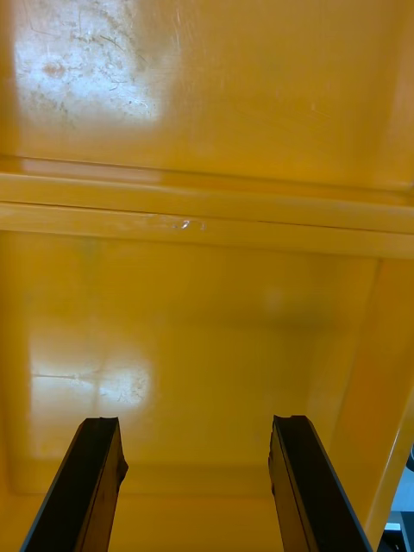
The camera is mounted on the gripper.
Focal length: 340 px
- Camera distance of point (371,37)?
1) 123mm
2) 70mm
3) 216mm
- 3)
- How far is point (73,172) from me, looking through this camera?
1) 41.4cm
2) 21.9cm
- 2)
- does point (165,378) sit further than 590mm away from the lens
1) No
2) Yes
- 1)
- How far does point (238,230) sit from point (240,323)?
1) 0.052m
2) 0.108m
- 2)
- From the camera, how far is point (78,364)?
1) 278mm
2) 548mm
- 1)
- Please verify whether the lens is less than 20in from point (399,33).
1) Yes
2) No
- 1)
